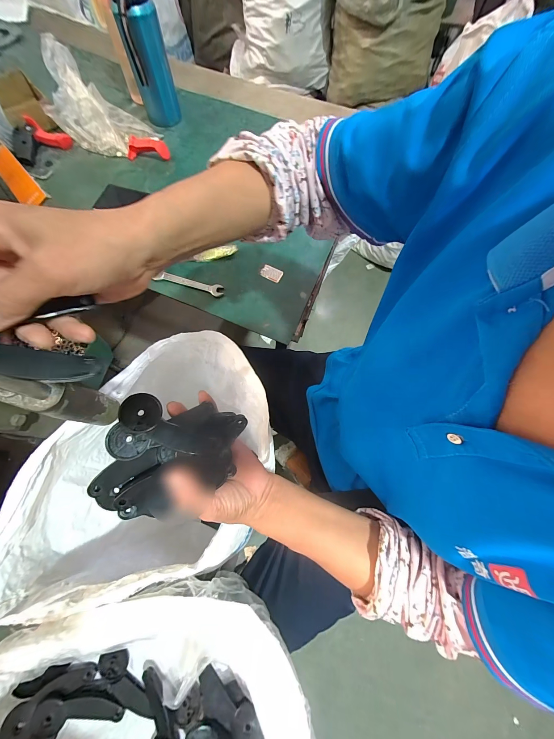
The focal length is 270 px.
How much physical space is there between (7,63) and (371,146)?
2.763ft

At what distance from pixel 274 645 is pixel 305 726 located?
0.206 ft

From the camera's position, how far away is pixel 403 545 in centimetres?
26.5

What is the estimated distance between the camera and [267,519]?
10.70 inches

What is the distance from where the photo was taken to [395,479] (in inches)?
10.57

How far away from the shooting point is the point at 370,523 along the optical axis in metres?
0.29

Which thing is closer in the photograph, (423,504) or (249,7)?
(423,504)

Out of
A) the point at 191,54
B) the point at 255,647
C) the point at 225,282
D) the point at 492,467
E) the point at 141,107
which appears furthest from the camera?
the point at 191,54

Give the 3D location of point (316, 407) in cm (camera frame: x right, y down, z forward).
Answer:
(6.8, 6.4, 45.5)

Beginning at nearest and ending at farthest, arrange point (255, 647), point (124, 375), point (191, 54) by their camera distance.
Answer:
point (255, 647) < point (124, 375) < point (191, 54)

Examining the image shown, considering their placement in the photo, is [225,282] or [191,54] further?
[191,54]

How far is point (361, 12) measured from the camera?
2.687 feet

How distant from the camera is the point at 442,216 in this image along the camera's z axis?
192 mm

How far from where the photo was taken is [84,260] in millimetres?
159

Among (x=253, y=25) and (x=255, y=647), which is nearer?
(x=255, y=647)

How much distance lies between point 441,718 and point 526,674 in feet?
3.10

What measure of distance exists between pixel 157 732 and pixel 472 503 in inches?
15.15

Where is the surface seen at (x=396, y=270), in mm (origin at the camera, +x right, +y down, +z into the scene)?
(110, -92, 249)

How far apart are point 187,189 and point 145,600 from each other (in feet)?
1.32

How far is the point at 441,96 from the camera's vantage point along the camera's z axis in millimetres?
172

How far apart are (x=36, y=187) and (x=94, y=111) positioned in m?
0.20

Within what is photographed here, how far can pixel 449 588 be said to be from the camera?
23.7 centimetres

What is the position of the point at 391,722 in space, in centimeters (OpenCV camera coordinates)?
(30.1, 92.9, 70.9)
